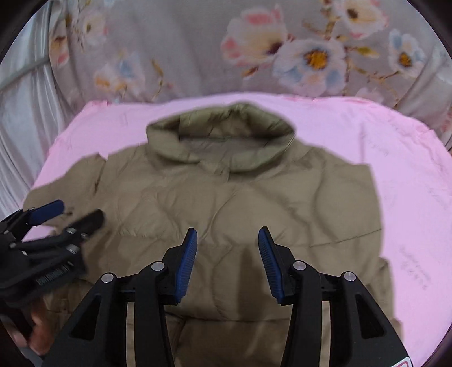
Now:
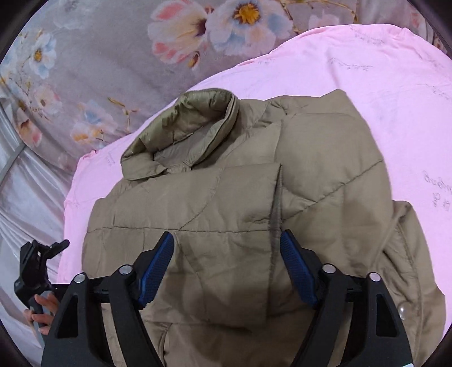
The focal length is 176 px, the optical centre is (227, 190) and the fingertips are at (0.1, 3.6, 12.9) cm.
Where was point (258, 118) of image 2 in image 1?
[300, 157]
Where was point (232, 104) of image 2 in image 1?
[292, 138]
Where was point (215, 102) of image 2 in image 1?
[275, 128]
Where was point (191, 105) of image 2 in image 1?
[247, 117]
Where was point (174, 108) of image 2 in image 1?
[227, 109]
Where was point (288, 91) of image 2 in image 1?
[324, 144]
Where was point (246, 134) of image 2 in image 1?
[285, 165]
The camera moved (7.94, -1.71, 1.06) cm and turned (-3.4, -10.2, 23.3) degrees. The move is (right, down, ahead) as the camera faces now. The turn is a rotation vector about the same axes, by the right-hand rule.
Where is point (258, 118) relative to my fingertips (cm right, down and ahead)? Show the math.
In image 1: (300, 157)
Lens distortion: small
Corrected for the turn = (300, 157) rotated by (3.4, 10.2, -23.3) degrees = (317, 107)
Parallax in x = 317 - 258 = 59 px
Pixels from centre = 317 - 227 = 90 px
Depth = (focal length * move right - pixels from centre * move ahead) / parallax = (176 * 7.94 - 90 * 1.06) / 59 = (1397.44 - 95.4) / 59 = 1302.04 / 59 = 22.1 cm
Right of the camera: about 4.2 cm
Down from the camera: about -9.7 cm
Offset = (right, down, depth) - fingertips = (4.2, -9.7, 22.1) - (0.1, 3.6, 12.9) = (4.1, -13.3, 9.2) cm
Would closing now pinch that exact spot? no
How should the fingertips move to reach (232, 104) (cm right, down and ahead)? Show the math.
In image 1: (292, 138)
Lens distortion: small
Corrected for the turn = (292, 138) rotated by (3.4, 10.2, -23.3) degrees = (300, 92)
Parallax in x = 300 - 232 = 68 px
Pixels from centre = 300 - 227 = 73 px
Depth = (focal length * move right - pixels from centre * move ahead) / parallax = (176 * 7.94 - 73 * 1.06) / 68 = (1397.44 - 77.38) / 68 = 1320.06 / 68 = 19.4 cm
Right of the camera: about 0.6 cm
Down from the camera: about -10.5 cm
Offset = (right, down, depth) - fingertips = (0.6, -10.5, 19.4) - (0.1, 3.6, 12.9) = (0.5, -14.1, 6.5) cm
Would closing now pinch that exact spot? no
